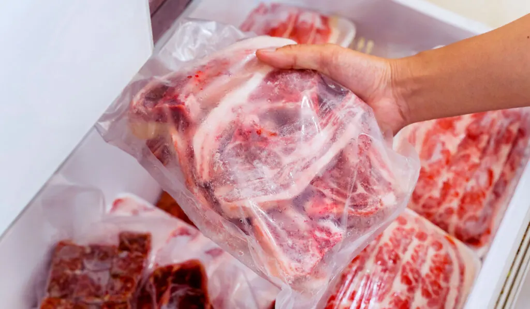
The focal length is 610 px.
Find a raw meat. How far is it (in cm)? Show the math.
Location: (272, 159)
Endpoints: (151, 81), (380, 227)
Size in pixels = sqrt((380 - 151)^2 + (227 - 81)^2) = 272 px
True size ≈ 22.5 cm
Distance = focal length * true size / size in pixels = 610 * 22.5 / 272 = 50.5 cm
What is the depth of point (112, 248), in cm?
63.7
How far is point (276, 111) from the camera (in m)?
0.504
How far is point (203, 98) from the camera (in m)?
0.507
